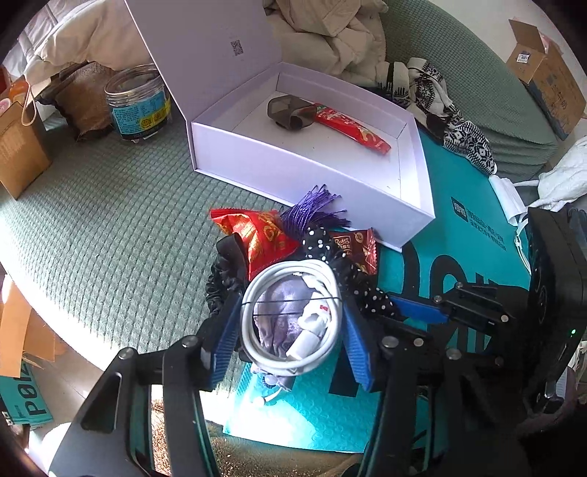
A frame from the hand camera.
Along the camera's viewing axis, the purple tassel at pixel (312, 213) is 215 millimeters out.
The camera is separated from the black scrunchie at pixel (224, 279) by 176 millimeters.
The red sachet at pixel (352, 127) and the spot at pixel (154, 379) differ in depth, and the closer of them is the spot at pixel (154, 379).
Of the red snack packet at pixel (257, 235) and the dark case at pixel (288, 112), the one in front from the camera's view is the red snack packet.
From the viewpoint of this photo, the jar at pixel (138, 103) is 188 millimeters away.
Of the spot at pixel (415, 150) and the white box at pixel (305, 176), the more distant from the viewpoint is the spot at pixel (415, 150).
